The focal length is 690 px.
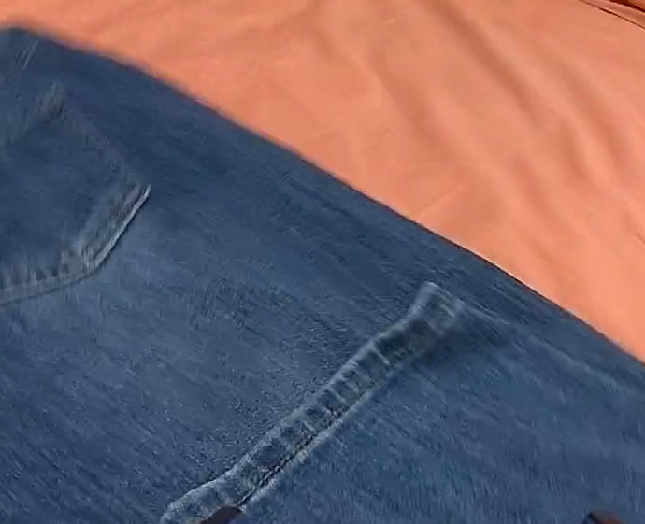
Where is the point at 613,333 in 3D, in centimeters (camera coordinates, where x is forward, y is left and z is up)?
(31.5, -14.3, -3.3)

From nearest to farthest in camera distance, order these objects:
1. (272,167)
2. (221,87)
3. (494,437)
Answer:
(494,437) < (272,167) < (221,87)

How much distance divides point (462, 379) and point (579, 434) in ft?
0.179

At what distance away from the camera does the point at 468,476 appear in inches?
9.64

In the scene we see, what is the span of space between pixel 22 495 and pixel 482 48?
0.508 meters

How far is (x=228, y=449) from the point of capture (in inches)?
10.02

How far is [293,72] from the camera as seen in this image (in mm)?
516

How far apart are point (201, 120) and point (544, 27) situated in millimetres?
408

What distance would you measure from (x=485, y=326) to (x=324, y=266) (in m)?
0.081

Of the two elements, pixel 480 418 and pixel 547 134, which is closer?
pixel 480 418

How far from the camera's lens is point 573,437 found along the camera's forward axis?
10.19 inches

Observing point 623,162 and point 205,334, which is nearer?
point 205,334

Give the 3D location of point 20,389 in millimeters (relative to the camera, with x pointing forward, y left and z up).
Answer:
(268, 130, -50)

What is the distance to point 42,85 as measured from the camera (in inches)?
15.69

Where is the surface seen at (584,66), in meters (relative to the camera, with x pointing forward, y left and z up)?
(0.562, -0.226, 0.179)

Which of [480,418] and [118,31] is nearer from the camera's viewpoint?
[480,418]

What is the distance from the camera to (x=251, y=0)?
25.19 inches

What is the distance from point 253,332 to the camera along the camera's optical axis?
0.300m

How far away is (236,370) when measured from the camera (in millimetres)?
284

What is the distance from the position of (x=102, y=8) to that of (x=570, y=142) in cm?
45.3

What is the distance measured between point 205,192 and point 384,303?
116 mm

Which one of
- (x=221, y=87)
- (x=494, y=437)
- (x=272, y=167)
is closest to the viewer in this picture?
(x=494, y=437)

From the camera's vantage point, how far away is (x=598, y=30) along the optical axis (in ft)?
2.140
